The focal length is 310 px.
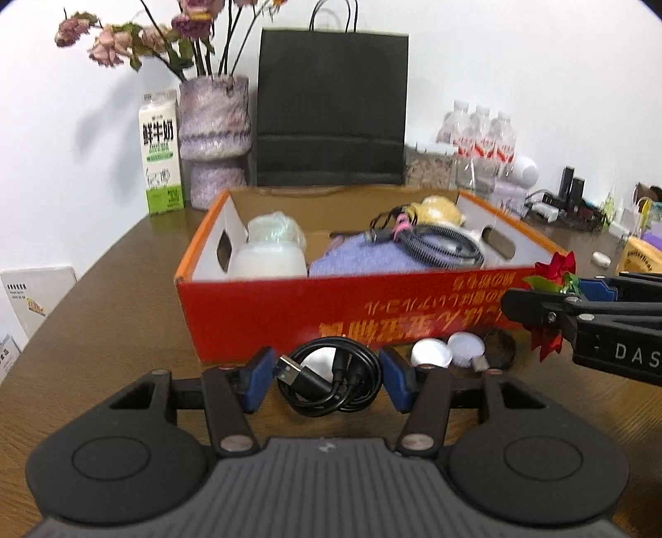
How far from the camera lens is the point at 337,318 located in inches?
7.90

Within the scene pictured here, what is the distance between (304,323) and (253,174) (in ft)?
1.459

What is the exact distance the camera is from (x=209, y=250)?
23.9cm

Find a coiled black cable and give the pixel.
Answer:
[331, 382]

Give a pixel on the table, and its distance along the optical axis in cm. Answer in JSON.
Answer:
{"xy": [103, 313], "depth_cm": 25.1}

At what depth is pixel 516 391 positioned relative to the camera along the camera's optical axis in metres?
0.077

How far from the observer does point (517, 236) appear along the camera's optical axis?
0.301m

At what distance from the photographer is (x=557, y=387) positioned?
184mm

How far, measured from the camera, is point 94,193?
22.51 inches

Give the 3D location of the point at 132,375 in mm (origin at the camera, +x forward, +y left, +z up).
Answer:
(191, 147, -74)

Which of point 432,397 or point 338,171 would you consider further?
point 338,171

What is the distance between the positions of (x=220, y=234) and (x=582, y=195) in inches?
36.09

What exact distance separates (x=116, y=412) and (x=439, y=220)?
0.354 metres

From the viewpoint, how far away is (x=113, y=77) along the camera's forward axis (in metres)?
0.450

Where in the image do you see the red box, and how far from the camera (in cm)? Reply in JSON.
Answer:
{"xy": [265, 313], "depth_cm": 19.0}

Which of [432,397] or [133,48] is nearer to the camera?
[432,397]

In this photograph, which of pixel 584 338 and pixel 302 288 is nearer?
pixel 584 338

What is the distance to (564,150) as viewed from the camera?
631mm

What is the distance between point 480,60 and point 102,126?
0.877 m

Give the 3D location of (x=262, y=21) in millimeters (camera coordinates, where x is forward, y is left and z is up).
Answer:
(448, 130, 507)
